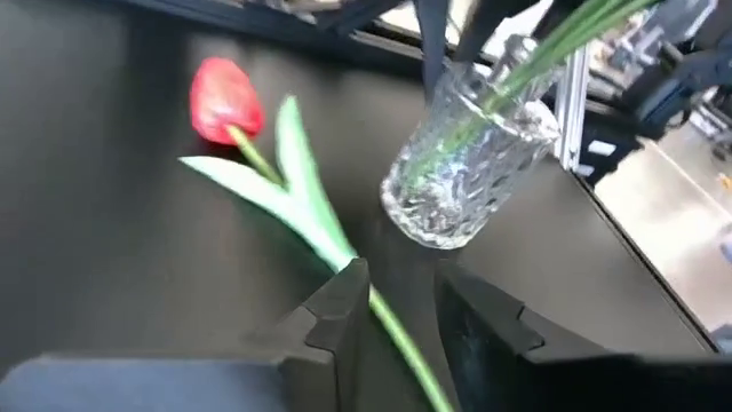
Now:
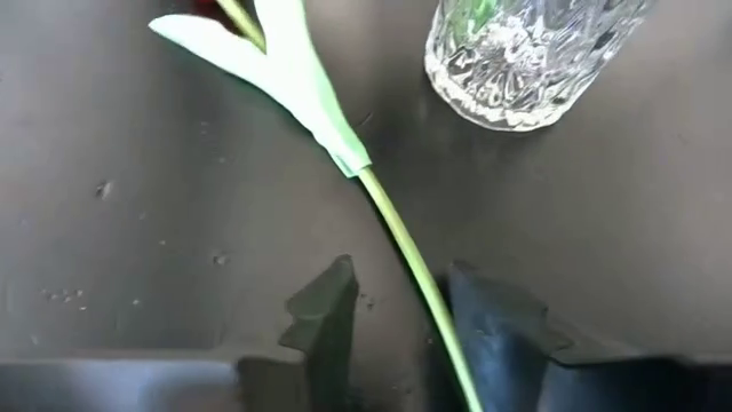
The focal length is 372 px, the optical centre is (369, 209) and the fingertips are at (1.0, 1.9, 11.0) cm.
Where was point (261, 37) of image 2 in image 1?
[281, 181]
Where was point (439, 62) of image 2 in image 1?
[395, 199]
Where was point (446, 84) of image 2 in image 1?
[398, 213]
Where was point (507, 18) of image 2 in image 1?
[441, 182]
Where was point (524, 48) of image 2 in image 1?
[450, 199]
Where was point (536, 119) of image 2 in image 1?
[454, 243]
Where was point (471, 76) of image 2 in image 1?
[416, 210]
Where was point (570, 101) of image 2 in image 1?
[473, 233]
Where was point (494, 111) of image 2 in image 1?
[428, 234]
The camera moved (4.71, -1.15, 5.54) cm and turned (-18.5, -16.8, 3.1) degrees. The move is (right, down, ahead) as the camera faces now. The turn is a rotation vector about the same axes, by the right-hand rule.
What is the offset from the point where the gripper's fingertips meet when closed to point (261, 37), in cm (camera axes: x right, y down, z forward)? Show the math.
Match in image 1: (281, 181)
Lens distortion: small
Corrected for the turn = (281, 181) rotated by (18.5, 16.8, -3.1) degrees = (385, 57)
Shift in x = 385 - 261 = 124 px
Pixels from centre = 385 - 369 = 16 px
Depth = (focal length · move right - pixels from centre · move ahead) / shift = (372 · 4.71 - 16 · 5.54) / 124 = (1752.12 - 88.64) / 124 = 1663.48 / 124 = 13.4 cm
Right of the camera = (x - centre x) · depth / focal length = (261 - 369) · 13.4 / 372 = -3.9 cm
Down from the camera = (y - centre y) · depth / focal length = (37 - 209) · 13.4 / 372 = -6.2 cm
From the fingertips = (right, down, depth) - fingertips = (-3.9, -6.2, 13.4) - (1.0, 1.9, 11.0) = (-4.9, -8.1, 2.4) cm
Between the fingers? no
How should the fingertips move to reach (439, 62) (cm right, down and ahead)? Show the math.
Match in image 1: (395, 199)
Lens distortion: small
Corrected for the turn = (395, 199) rotated by (18.5, 16.8, -3.1) degrees = (513, 62)
Shift in x = 513 - 439 = 74 px
Pixels from centre = 513 - 369 = 144 px
Depth = (focal length · move right - pixels from centre · move ahead) / shift = (372 · 4.71 - 144 · 5.54) / 74 = (1752.12 - 797.76) / 74 = 954.36 / 74 = 12.9 cm
Right of the camera = (x - centre x) · depth / focal length = (439 - 369) · 12.9 / 372 = 2.4 cm
Down from the camera = (y - centre y) · depth / focal length = (62 - 209) · 12.9 / 372 = -5.1 cm
From the fingertips = (right, down, depth) - fingertips = (2.4, -5.1, 12.9) - (1.0, 1.9, 11.0) = (1.4, -7.0, 1.9) cm
Between the fingers? no
